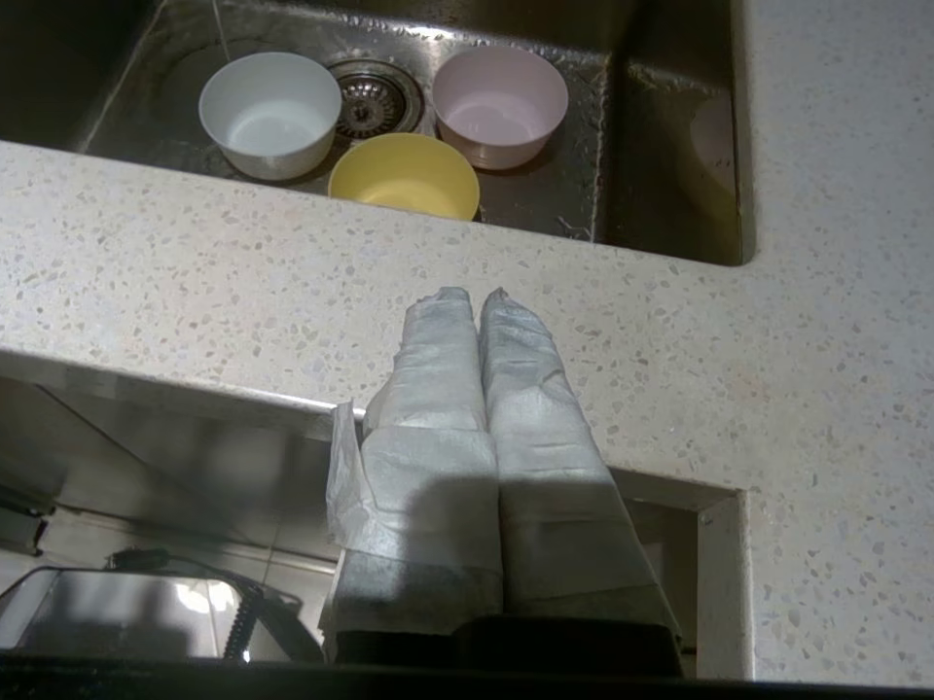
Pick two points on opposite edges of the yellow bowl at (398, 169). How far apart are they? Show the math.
Actual size ≈ 11.5 cm
Edges: (341, 159), (478, 184)
Size in the image = √((478 - 341)² + (184 - 159)²) = 139 px
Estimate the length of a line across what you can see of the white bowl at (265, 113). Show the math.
Actual size ≈ 11.8 cm
Edges: (201, 96), (332, 131)
Size in the image = √((332 - 201)² + (131 - 96)²) = 136 px
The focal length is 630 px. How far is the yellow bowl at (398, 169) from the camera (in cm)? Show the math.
Distance = focal length · actual size / size in the image = 630 · 11.5 / 139 = 52.1 cm
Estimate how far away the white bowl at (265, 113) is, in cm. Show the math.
Distance = focal length · actual size / size in the image = 630 · 11.8 / 136 = 54.7 cm
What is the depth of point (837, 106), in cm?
31.2
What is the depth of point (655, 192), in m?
0.419
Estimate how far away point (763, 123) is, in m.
0.307
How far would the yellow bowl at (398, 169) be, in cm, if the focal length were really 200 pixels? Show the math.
Distance = focal length · actual size / size in the image = 200 · 11.5 / 139 = 16.5 cm
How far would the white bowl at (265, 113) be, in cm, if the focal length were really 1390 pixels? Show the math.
Distance = focal length · actual size / size in the image = 1390 · 11.8 / 136 = 120.6 cm
